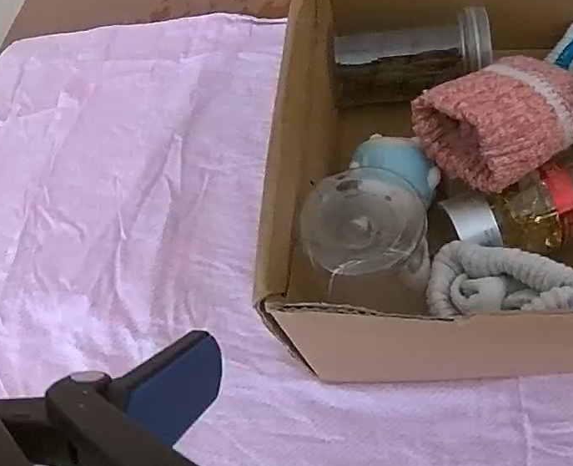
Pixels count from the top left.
Check whether the distance from the camera to point (184, 91) exceeds 30 centimeters. Write 1 for yes and 0 for no.
Answer:
1
How long would a straight line from point (515, 440) to point (349, 139) be in centimeters? A rough figure will do.
Answer:
19 centimeters.
How far back from the lens is point (349, 139) in centimeters? A rough figure will do.
Answer:
35 centimeters.
what depth is point (287, 396) at
I need it in centimeters. A rough figure will do.
Answer:
30 centimeters.
Depth estimate for point (203, 185), please. I need it in centimeters. A rough figure will do.
Answer:
37 centimeters.
How distant is point (203, 185) from point (184, 91) in centimeters? A rough figure will do.
Answer:
8 centimeters.
Tell me the distance from the viewpoint to point (515, 440). I need it in centimeters. A rough figure will do.
Answer:
26 centimeters.
